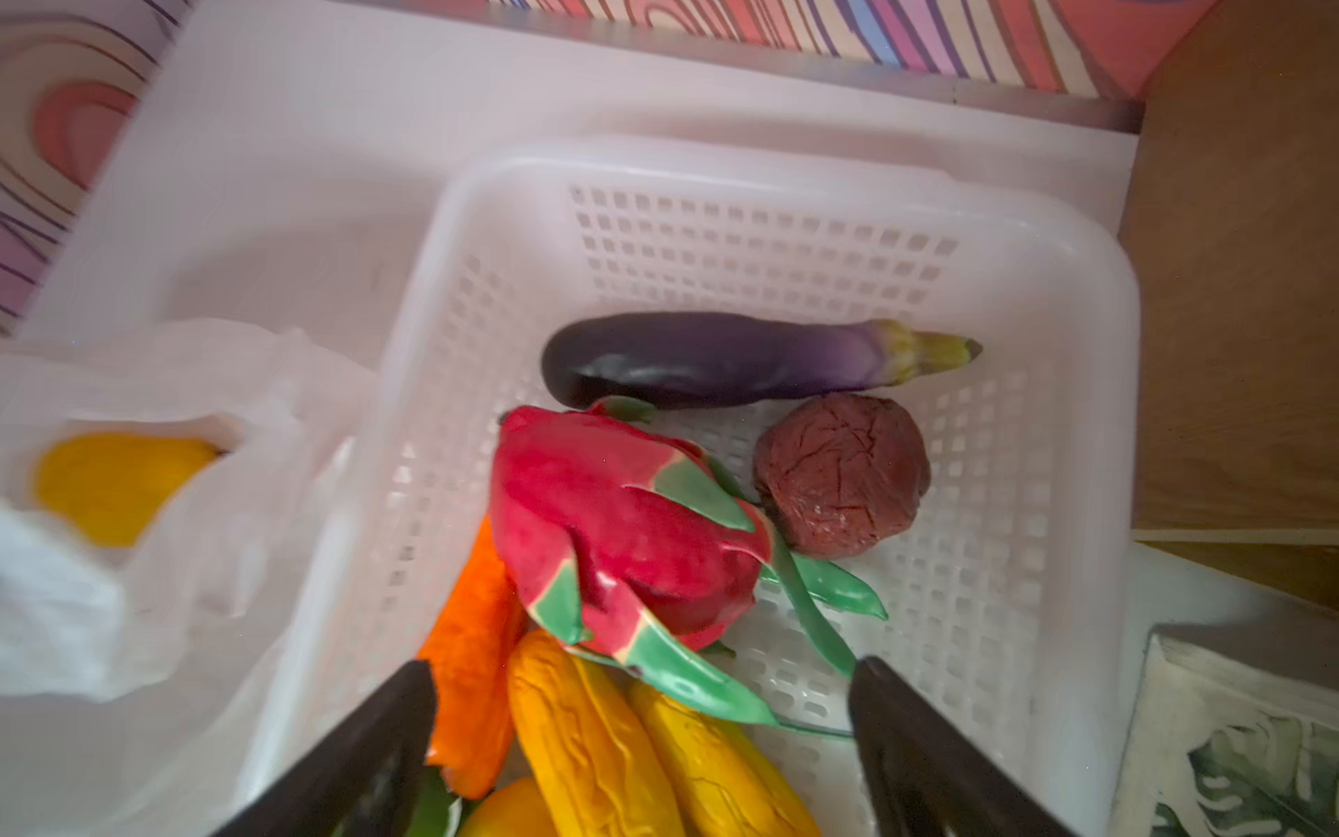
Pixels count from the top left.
### A horizontal scan of the image sees the orange carrot before the dark red round fruit at [841, 471]. At which edge, left or right, does the scan finish?
Right.

### Using screen coordinates where y increases downward, is the dy needed to move a cursor from the pink dragon fruit at [631, 529] to the purple eggplant positive or negative?
Negative.

### Answer false or true: the orange carrot is to the right of the purple eggplant.
False.

### Pushing the dark red round fruit at [841, 471] away from the pink dragon fruit at [631, 529]: left or right, camera view?
Right.

